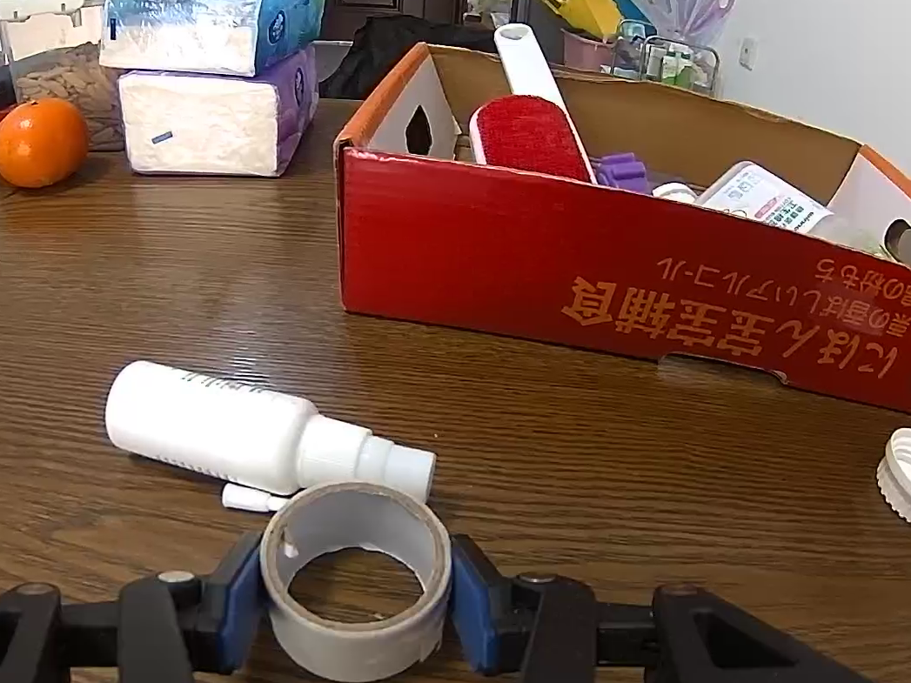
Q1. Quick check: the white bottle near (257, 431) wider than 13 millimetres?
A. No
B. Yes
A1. B

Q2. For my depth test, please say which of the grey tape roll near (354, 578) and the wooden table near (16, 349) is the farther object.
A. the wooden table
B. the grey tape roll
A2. A

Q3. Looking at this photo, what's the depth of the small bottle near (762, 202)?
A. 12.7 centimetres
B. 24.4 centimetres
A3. B

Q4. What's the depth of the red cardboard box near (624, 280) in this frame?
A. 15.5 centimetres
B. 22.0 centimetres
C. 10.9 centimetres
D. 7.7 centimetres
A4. B

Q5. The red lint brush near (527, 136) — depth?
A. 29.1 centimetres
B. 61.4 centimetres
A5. A

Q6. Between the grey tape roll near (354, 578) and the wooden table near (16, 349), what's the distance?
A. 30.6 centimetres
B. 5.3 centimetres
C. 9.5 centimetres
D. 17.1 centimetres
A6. D

